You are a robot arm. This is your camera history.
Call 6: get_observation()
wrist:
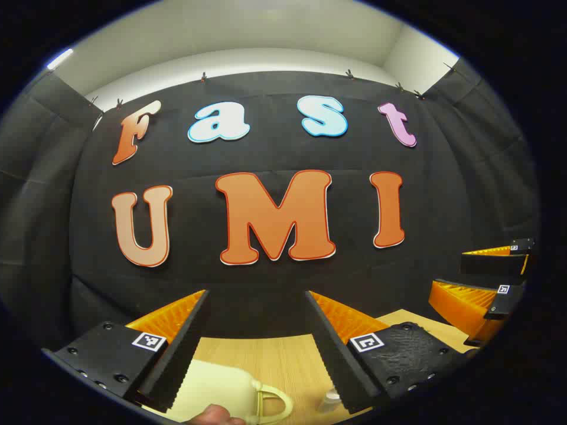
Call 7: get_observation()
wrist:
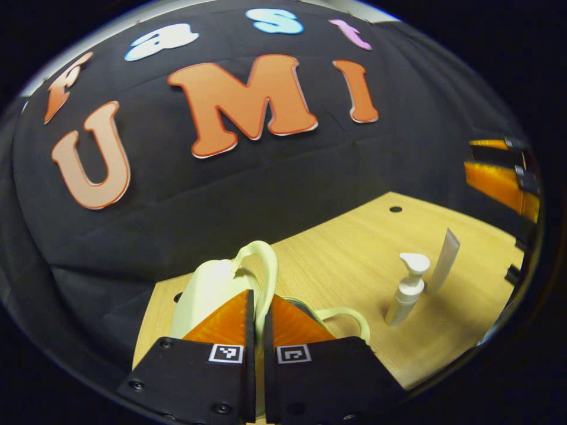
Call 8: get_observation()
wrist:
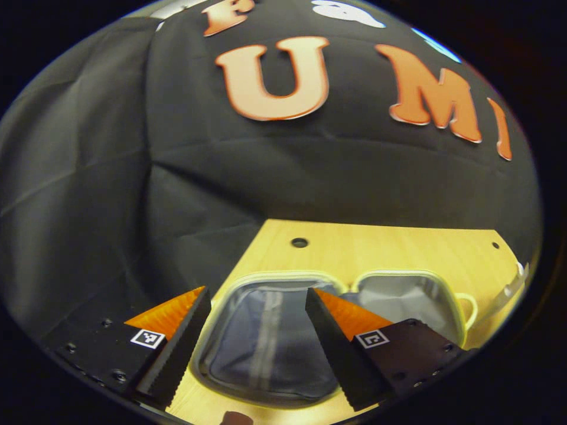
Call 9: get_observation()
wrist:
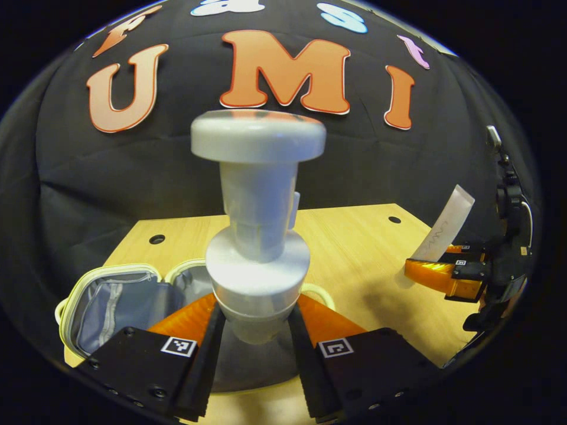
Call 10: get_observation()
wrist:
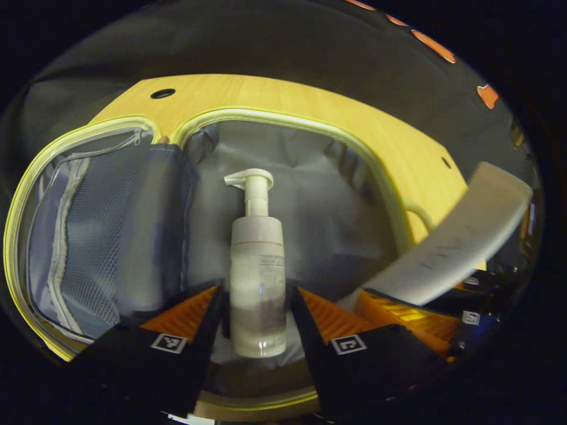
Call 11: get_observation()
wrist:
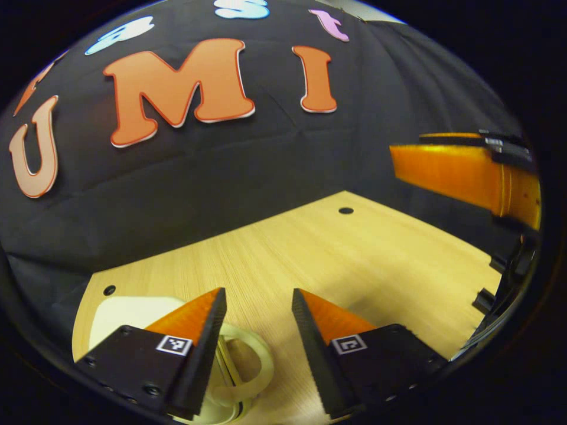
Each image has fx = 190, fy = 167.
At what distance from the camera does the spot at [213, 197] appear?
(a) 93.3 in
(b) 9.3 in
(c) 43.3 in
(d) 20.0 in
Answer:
d
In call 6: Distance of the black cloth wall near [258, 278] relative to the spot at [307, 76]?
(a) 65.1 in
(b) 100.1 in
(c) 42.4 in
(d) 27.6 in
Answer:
d
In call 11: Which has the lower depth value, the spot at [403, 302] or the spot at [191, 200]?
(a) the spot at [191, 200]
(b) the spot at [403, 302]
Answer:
b
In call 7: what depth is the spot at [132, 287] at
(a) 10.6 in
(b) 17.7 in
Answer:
b
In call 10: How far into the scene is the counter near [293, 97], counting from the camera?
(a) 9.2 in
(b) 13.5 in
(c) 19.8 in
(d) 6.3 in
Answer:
b
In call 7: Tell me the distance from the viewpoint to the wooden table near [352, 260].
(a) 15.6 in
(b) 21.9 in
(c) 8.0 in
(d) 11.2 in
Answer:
a
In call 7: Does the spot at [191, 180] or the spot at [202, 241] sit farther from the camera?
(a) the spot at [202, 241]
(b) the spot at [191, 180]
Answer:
a
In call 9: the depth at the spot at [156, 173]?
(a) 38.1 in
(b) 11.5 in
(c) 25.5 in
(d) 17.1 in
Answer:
d
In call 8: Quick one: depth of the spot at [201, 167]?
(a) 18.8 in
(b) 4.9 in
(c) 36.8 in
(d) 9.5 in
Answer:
a
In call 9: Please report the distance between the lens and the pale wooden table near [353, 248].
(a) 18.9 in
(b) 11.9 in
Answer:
a
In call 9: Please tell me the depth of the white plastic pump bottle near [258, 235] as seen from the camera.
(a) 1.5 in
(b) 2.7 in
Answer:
b
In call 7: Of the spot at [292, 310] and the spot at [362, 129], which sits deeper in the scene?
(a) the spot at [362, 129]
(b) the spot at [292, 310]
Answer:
a
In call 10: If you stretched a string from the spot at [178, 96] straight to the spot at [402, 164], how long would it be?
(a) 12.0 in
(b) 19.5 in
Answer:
b
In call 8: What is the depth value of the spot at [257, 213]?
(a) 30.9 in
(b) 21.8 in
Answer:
b
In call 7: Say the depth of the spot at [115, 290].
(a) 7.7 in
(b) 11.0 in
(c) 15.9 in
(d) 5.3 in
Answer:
c
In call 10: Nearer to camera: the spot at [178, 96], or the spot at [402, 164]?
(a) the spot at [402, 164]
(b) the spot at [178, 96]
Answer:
b
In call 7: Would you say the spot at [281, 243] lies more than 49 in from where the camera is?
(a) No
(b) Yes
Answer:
a
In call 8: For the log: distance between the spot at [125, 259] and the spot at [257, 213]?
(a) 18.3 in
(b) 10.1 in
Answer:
a
